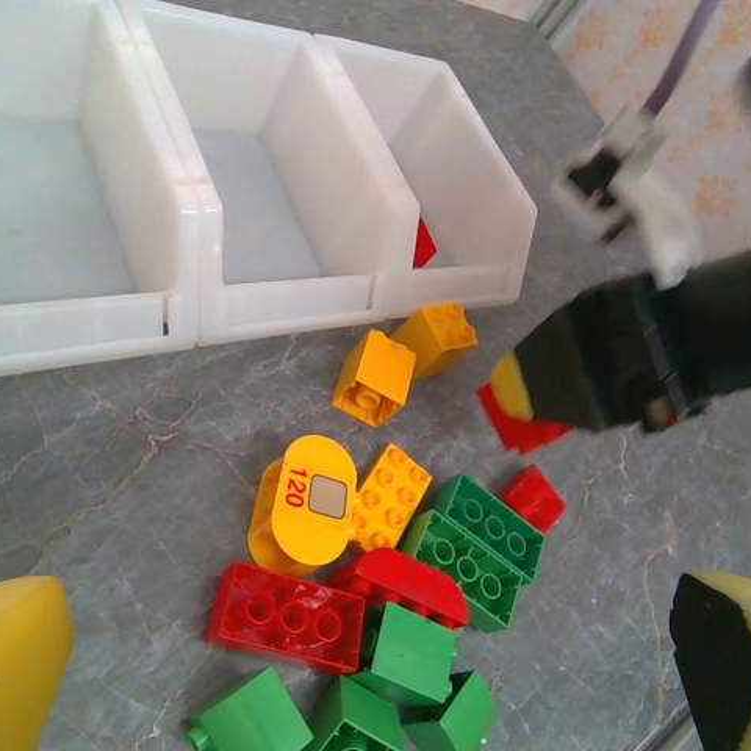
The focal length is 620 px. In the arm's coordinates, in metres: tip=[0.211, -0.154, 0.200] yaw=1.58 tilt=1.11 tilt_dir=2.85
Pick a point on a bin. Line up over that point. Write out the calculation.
Bin: pixel (452, 174)
Spot straight below the gripper: (119, 703)
Error right in the image ≈ 0.153 m
Error up in the image ≈ 0.340 m
Image right, in the arm's axes = (cos(yaw), sin(yaw)) = (cos(1.58), sin(1.58)) = (-0.009, 1.000)
Image up, in the arm's axes = (-sin(yaw), cos(yaw)) = (-1.000, -0.009)
Move = error right * image right + error up * image up = 0.153 * (-0.009, 1.000) + 0.340 * (-1.000, -0.009) = (-0.341, 0.150) m
Goal = tip + move = (0.211, -0.154) + (-0.341, 0.150) = (-0.130, -0.004) m
Length of the move = sqrt((-0.341)^2 + 0.150^2) = 0.373 m
Already lined up (within 0.02 m)? 0.373 >= 0.02, so no
